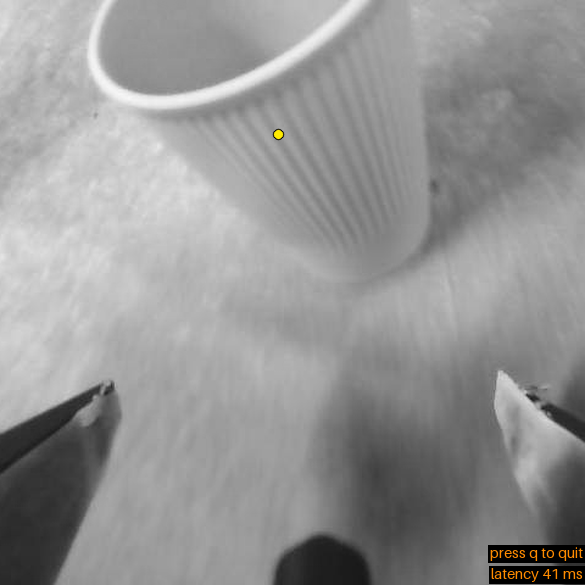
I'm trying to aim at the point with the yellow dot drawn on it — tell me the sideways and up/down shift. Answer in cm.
left: 0.8 cm, up: 6.0 cm

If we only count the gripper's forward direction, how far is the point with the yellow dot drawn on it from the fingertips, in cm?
1.4 cm

